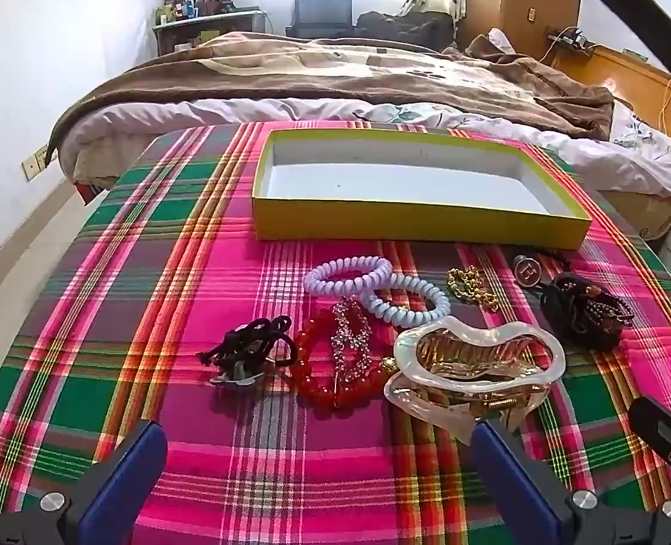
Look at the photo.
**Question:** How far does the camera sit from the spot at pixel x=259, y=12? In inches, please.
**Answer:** 80.1 in

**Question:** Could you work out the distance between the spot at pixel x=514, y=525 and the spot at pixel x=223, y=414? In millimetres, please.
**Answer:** 133 mm

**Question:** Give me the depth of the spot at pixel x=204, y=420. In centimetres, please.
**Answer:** 15.2 cm

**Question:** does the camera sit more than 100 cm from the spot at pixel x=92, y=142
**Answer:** no

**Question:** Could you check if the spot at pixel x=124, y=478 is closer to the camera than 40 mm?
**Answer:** no

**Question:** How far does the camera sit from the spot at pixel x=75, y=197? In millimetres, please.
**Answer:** 1365 mm

